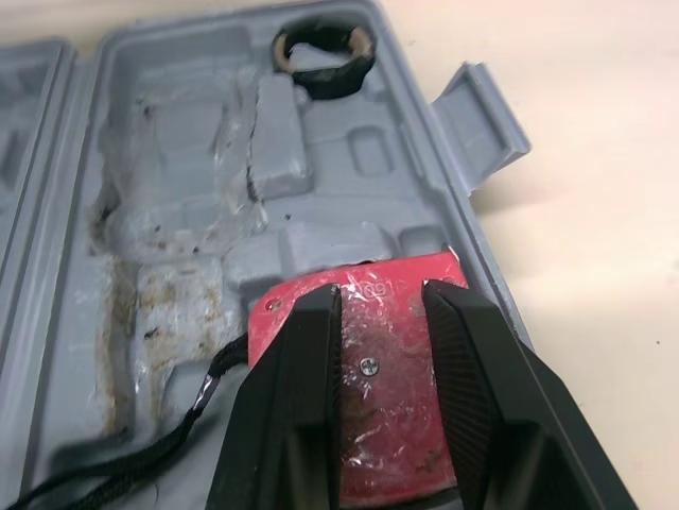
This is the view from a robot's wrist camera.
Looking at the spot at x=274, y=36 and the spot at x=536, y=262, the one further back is the spot at x=274, y=36.
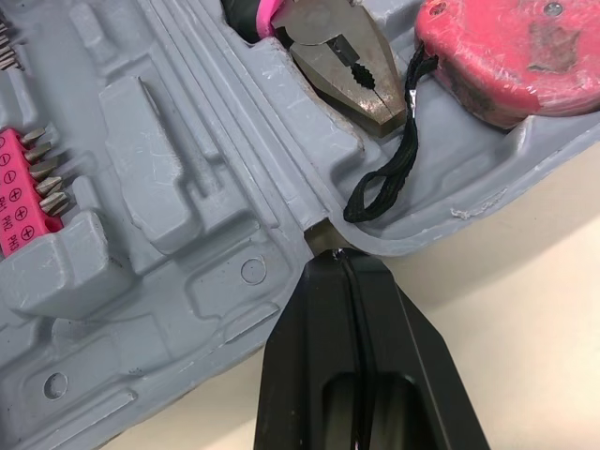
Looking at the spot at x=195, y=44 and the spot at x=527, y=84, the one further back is the spot at x=195, y=44.
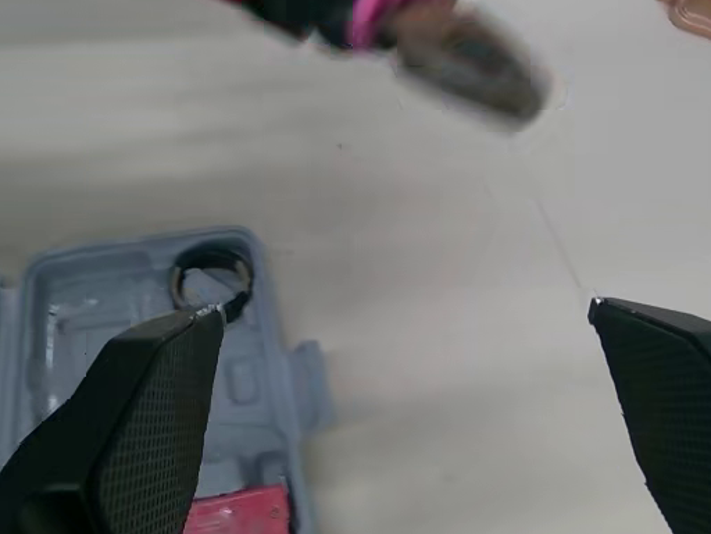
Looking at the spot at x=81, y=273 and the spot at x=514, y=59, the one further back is the spot at x=81, y=273.
